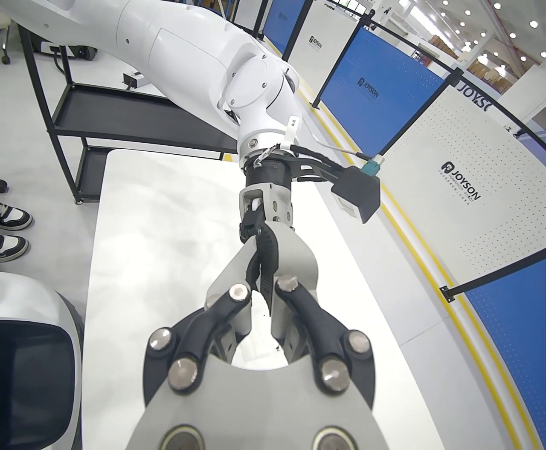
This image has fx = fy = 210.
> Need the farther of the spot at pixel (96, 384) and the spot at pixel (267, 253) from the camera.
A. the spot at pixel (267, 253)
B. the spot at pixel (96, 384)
B
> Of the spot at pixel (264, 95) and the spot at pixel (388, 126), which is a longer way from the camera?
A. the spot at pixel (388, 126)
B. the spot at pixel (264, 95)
A
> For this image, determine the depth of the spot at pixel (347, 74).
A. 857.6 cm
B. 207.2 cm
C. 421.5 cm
B
